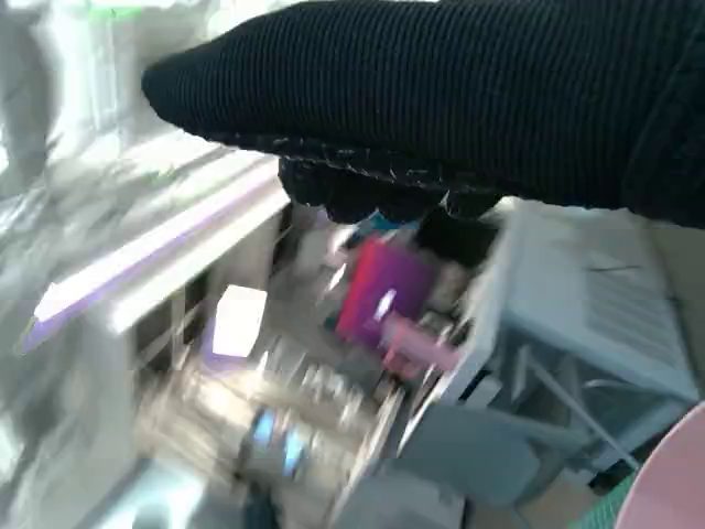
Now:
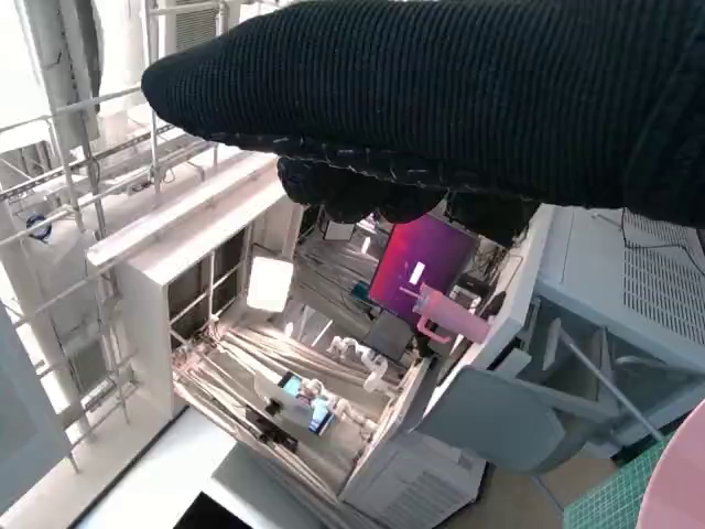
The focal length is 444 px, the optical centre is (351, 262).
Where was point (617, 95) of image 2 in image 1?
on the gripper
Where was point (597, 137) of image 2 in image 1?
on the gripper
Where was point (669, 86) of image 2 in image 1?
on the gripper
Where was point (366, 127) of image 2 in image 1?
on the gripper
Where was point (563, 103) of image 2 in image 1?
on the gripper
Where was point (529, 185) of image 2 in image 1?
on the gripper
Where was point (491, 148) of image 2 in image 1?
on the gripper
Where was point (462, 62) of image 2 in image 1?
on the gripper
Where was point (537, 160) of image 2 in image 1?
on the gripper
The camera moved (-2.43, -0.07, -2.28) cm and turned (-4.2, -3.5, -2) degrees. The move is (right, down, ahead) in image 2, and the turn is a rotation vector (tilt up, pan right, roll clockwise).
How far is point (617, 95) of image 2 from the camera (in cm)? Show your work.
Same point in image 1: it moves with the camera, so can't triangulate
Estimated depth ~ 5.5 cm
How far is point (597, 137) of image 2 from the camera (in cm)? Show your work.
Same point in image 1: it moves with the camera, so can't triangulate
Estimated depth ~ 5.8 cm
